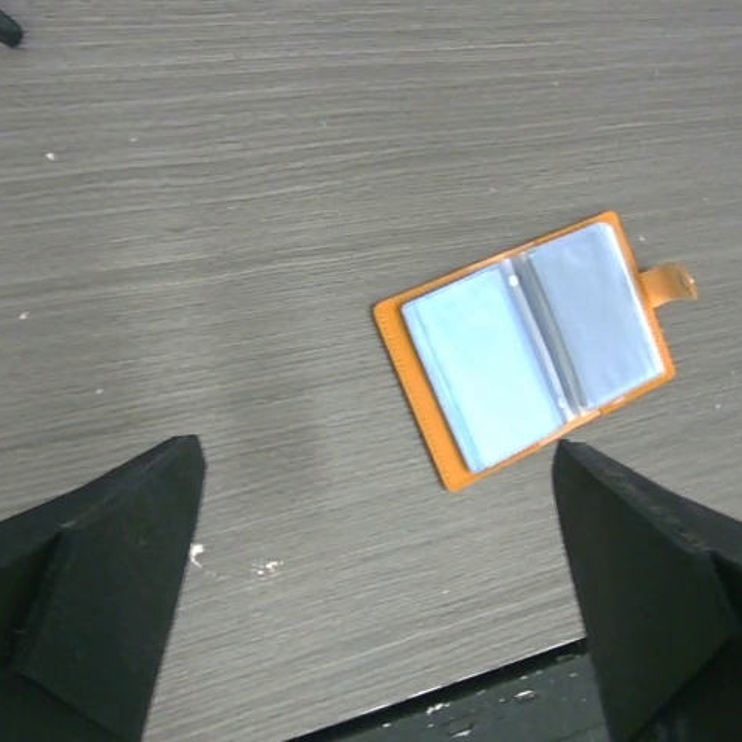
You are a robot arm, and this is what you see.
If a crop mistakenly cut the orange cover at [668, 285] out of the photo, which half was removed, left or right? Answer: Right
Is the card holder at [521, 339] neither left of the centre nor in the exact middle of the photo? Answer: Yes
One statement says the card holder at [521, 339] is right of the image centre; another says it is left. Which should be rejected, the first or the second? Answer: The second
